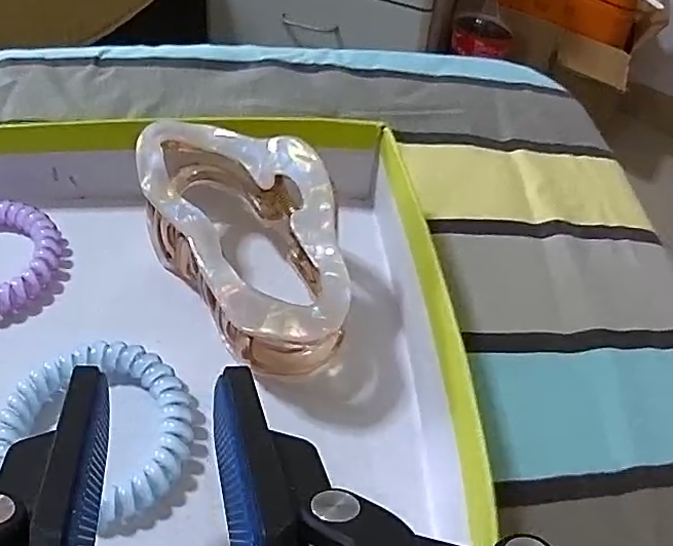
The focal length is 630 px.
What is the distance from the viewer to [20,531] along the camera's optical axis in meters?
0.070

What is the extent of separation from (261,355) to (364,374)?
0.113 feet

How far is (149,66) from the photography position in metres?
0.283

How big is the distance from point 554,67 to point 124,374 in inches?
41.12

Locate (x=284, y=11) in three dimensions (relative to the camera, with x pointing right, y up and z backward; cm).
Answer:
(-6.8, 41.4, -94.9)

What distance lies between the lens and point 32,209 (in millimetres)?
200

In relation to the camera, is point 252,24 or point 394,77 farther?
point 252,24

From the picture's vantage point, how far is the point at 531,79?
12.57 inches

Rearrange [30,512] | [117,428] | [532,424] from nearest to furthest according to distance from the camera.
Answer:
[30,512], [117,428], [532,424]

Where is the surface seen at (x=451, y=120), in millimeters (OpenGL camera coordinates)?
(55, 67, -281)

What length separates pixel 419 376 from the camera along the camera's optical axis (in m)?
0.184

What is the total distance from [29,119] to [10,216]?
73 mm

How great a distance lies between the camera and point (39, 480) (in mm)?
82

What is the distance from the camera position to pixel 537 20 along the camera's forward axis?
1.002 meters

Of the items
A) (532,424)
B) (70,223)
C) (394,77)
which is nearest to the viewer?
(532,424)

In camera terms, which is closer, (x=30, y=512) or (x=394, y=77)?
(x=30, y=512)

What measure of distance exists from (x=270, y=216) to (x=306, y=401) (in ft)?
0.190

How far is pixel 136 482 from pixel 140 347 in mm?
41

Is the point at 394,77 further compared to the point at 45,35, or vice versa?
the point at 45,35

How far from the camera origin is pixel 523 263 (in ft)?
0.747

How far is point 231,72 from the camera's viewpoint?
0.285 meters

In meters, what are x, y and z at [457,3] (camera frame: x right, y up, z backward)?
(0.230, 0.448, -1.009)

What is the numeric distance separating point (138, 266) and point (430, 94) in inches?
6.53
